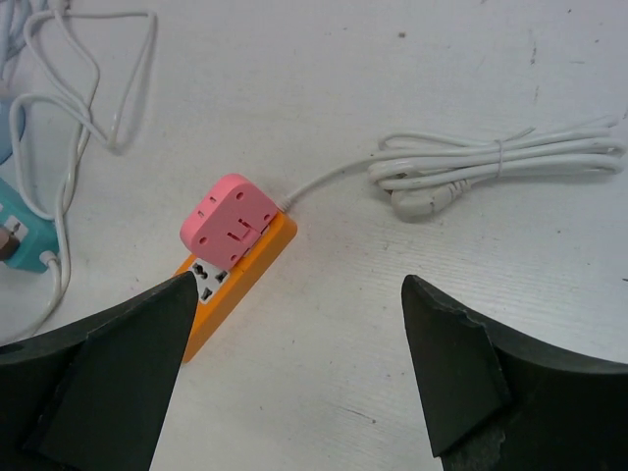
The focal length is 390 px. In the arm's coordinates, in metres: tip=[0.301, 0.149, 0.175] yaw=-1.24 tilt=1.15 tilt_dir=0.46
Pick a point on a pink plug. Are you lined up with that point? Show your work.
Pink plug: pixel (232, 216)
Going straight down, the gripper lands at: (365, 311)
Error right in the picture ≈ -0.082 m
Error up in the picture ≈ 0.063 m
Picture right, in the arm's axes = (cos(yaw), sin(yaw)) = (cos(-1.24), sin(-1.24)) = (0.325, -0.946)
Picture up, in the arm's axes = (-sin(yaw), cos(yaw)) = (0.946, 0.325)
Move = error right × picture right + error up × picture up = -0.082 × (0.325, -0.946) + 0.063 × (0.946, 0.325) = (0.033, 0.098) m
New position = tip + move = (0.301, 0.149) + (0.033, 0.098) = (0.334, 0.247) m
Distance to move = √(0.033² + 0.098²) = 0.103 m
Lined up (within 0.02 m)? 0.103 ≥ 0.02, so no
